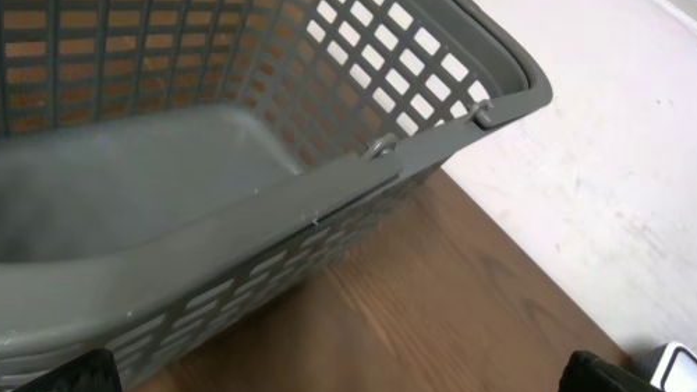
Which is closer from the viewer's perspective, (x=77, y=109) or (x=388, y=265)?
(x=77, y=109)

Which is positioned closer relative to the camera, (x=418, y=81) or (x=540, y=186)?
(x=418, y=81)

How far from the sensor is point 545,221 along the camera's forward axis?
2.268 feet

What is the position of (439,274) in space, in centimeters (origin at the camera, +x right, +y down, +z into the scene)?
(11.7, 10.1, 58.0)

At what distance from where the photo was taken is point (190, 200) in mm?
427

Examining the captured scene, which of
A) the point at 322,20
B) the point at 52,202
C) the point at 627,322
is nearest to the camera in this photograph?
the point at 52,202

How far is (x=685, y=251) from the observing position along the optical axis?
59.4 cm

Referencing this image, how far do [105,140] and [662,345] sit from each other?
2.340 ft

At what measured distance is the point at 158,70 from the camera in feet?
1.414

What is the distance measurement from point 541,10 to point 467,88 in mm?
321

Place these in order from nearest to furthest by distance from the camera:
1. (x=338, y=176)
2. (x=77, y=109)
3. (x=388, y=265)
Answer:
(x=338, y=176) → (x=77, y=109) → (x=388, y=265)

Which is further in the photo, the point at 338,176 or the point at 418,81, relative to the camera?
the point at 418,81

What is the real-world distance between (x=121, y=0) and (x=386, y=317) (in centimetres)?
38.4

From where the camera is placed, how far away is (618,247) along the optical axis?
0.640 meters

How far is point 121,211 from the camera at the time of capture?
0.387 meters

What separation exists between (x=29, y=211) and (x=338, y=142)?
0.280 m

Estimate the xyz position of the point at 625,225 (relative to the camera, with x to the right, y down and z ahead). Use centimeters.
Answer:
(38.4, 4.1, 62.8)

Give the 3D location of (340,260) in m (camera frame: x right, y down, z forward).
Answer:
(-0.009, 0.073, 0.512)

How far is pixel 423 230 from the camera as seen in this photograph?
621 millimetres

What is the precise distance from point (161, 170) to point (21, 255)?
141 millimetres

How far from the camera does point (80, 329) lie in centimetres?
8.4

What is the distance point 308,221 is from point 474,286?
0.505 m

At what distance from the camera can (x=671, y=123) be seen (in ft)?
1.865
